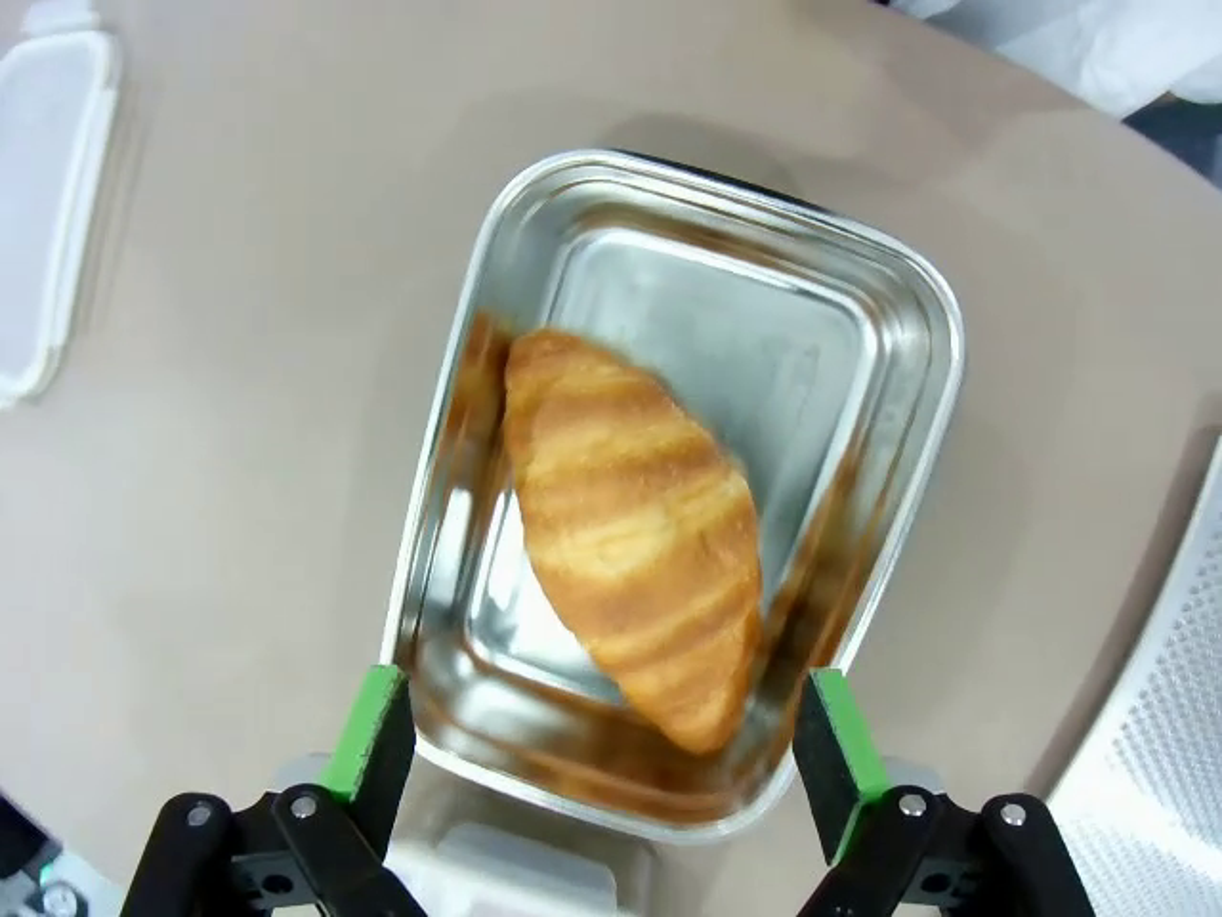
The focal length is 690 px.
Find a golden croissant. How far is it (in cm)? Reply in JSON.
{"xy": [631, 537], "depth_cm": 18.3}
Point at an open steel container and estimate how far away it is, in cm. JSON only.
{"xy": [917, 308], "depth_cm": 16.6}
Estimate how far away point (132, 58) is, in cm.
21.6
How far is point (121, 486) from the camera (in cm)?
26.3
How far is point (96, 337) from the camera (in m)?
0.248
